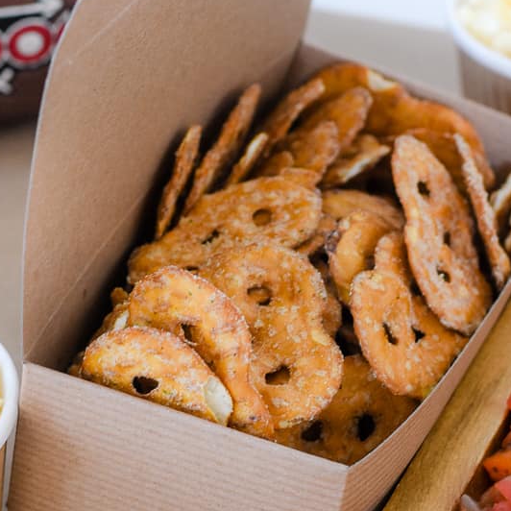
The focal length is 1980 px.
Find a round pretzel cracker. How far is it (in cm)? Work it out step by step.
Location: (439, 237)
Endpoints: (407, 134), (469, 331)
Apparent size = sqrt((469 - 407)^2 + (331 - 134)^2) = 207 px
Actual size: about 4.3 cm
Distance = focal length * actual size / apparent size = 1980 * 4.3 / 207 = 41.1 cm
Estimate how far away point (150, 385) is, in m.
0.373
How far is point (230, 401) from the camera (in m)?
0.363
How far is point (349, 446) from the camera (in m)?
0.381
